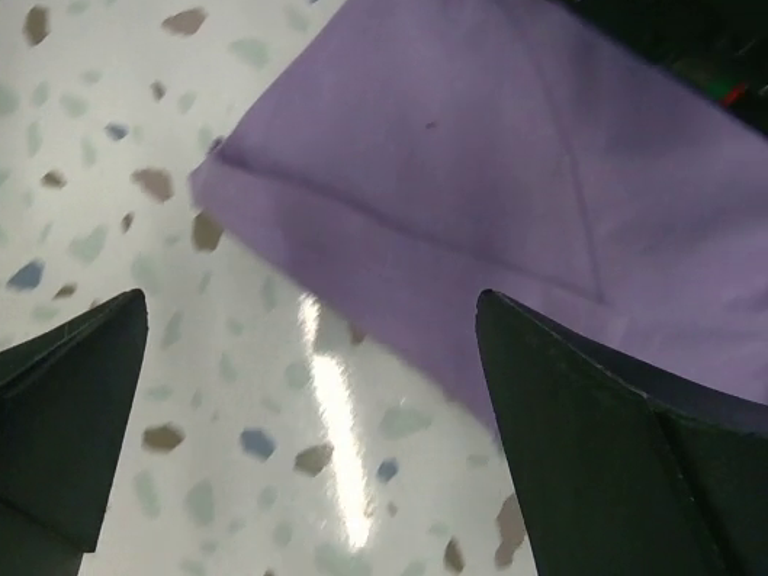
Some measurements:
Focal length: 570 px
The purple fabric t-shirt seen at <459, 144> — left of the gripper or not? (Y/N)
N
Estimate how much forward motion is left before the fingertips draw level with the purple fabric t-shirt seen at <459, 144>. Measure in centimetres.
about 9.2 centimetres
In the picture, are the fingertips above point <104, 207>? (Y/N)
N
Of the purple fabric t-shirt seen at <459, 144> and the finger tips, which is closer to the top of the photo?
the purple fabric t-shirt seen at <459, 144>
